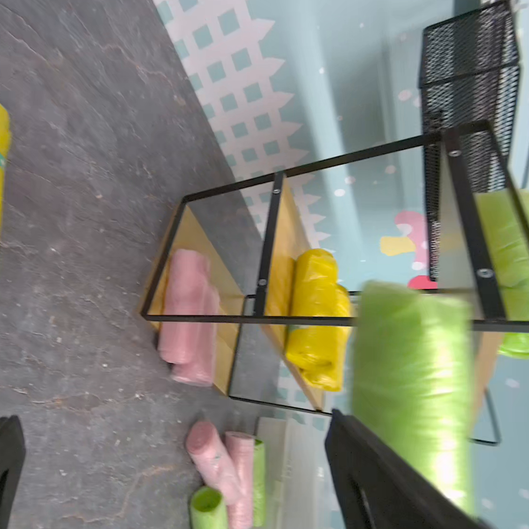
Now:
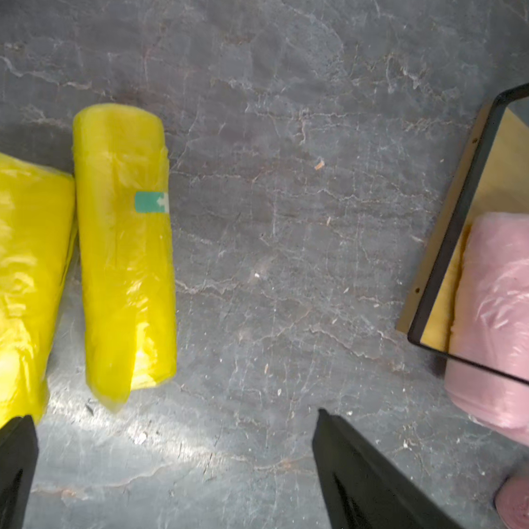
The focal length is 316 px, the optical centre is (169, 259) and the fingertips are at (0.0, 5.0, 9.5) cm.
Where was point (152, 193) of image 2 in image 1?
out of view
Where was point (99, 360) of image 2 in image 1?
out of view
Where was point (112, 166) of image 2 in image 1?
out of view
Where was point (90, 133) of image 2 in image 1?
out of view
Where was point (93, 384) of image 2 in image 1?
out of view
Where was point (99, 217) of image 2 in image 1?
out of view
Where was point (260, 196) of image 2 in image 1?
[61, 199]
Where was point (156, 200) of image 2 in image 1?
[0, 159]
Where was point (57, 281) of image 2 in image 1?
out of view
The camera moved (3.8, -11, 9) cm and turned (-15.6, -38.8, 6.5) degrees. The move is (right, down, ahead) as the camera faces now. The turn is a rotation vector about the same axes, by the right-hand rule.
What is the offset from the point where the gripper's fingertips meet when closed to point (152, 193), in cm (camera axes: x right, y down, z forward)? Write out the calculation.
Same point in image 1: out of view, so can't triangulate
Estimated depth ~ 16.2 cm
Right of the camera ~ -0.9 cm
Down from the camera ~ -3.1 cm
From the fingertips = (right, down, depth) - fingertips = (-0.9, -3.1, 16.2) - (0.0, 5.0, 9.5) = (-0.9, -8.1, 6.7) cm
Between the fingers? no
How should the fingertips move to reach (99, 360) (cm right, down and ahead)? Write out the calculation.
Same point in image 1: out of view, so can't triangulate
Estimated depth ~ 16.1 cm
Right of the camera ~ -3.6 cm
Down from the camera ~ 4.9 cm
From the fingertips = (right, down, depth) - fingertips = (-3.6, 4.9, 16.1) - (0.0, 5.0, 9.5) = (-3.6, -0.1, 6.6) cm
Between the fingers? no
